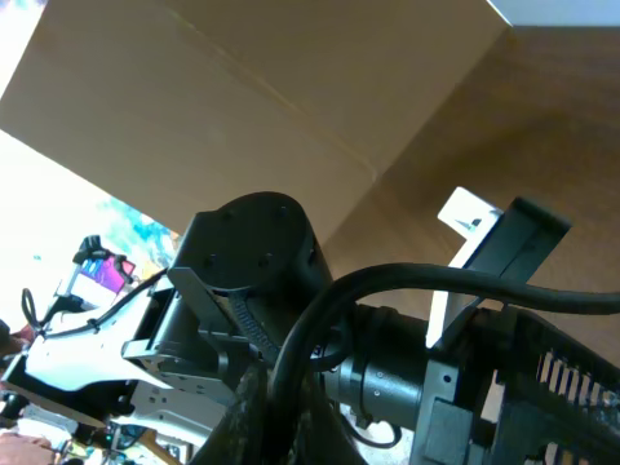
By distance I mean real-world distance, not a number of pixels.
I want to know how far pixel (327, 193) is from pixel (255, 71). Reply in plain English. -> roughly 12.6 inches
how far between pixel (394, 397) and pixel (164, 376)
Reply in plain English. -> That's roughly 5.2 inches.
What depth does the camera see pixel (327, 193) at? Reply in plain English. -> 39.6 inches.
